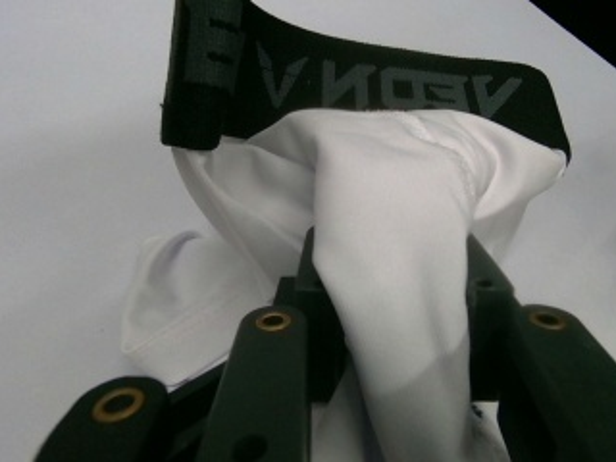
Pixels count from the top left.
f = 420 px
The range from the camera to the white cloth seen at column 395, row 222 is 86 millimeters.
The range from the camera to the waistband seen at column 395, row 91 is 132 millimeters.
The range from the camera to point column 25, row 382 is 141 millimeters.
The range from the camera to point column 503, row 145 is 121 millimeters.
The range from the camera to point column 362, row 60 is 134 millimeters.
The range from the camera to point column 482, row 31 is 340 millimeters.
